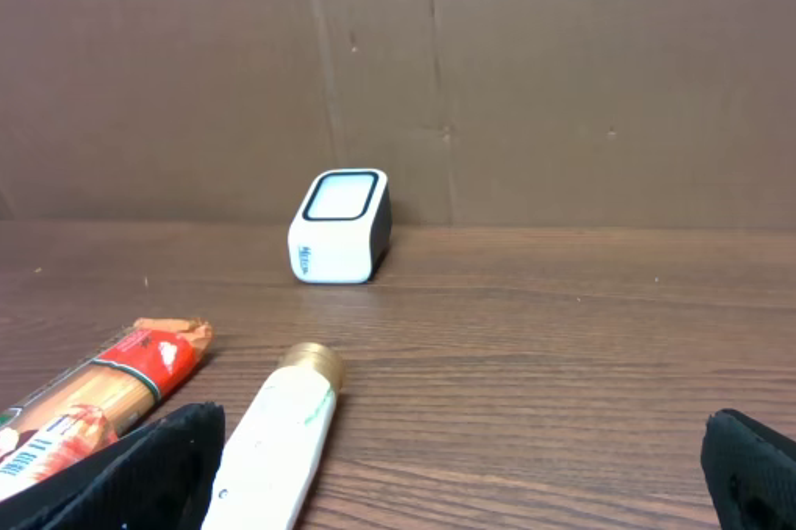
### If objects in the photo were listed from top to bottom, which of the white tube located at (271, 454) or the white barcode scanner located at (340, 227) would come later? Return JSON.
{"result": "the white tube"}

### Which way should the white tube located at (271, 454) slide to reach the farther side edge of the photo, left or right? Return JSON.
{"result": "right"}

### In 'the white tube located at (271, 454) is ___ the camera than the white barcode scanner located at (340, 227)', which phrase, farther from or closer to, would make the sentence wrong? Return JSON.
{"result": "farther from"}

